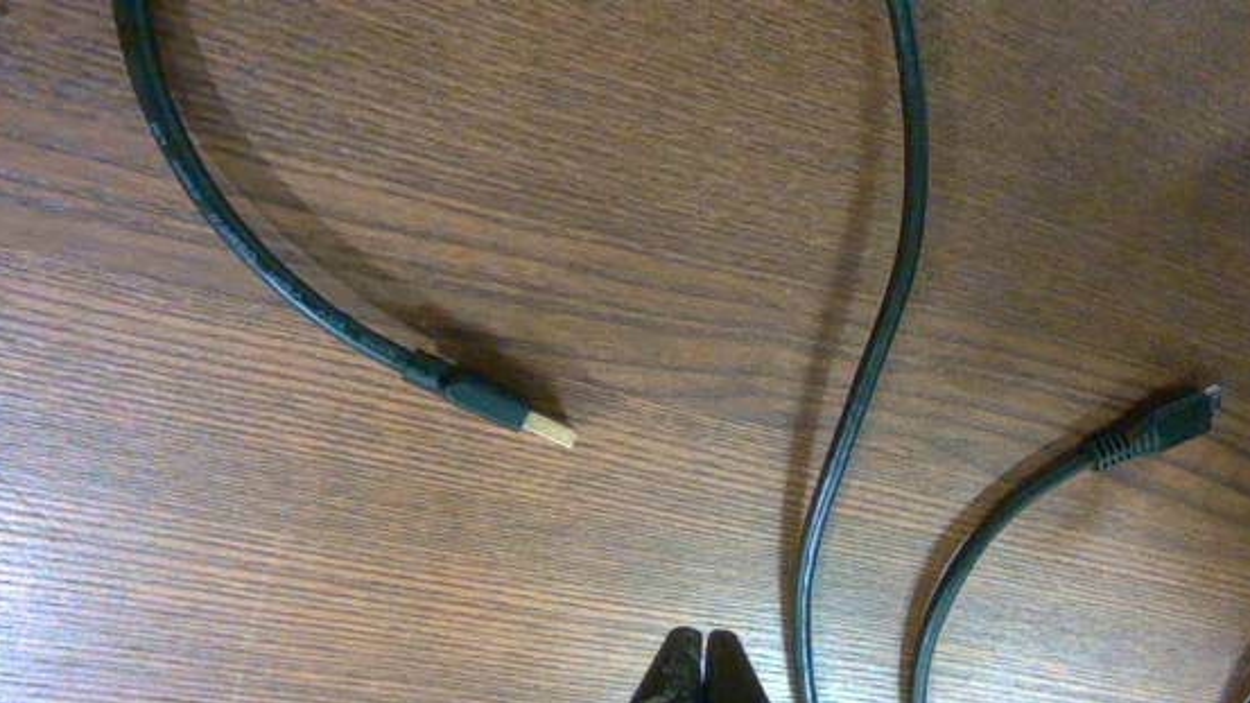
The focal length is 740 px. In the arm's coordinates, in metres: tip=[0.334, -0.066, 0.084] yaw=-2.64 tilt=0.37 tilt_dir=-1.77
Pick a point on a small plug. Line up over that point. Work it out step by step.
Small plug: pixel (1174, 417)
Spot straight below the gripper: (621, 474)
Gap right in the picture ≈ 0.162 m
Gap up in the picture ≈ 0.011 m
Picture right, in the arm's axes = (cos(yaw), sin(yaw)) = (cos(-2.64), sin(-2.64)) = (-0.877, -0.481)
Picture up, in the arm's axes = (-sin(yaw), cos(yaw)) = (0.481, -0.877)
Move = gap right · picture right + gap up · picture up = 0.162 · (-0.877, -0.481) + 0.011 · (0.481, -0.877) = (-0.137, -0.088) m
Target = tip + move = (0.334, -0.066) + (-0.137, -0.088) = (0.197, -0.154) m
Length of the move = √((-0.137)² + (-0.088)²) = 0.163 m
Lined up before the move (within 0.02 m)? 0.163 ≥ 0.02, so no
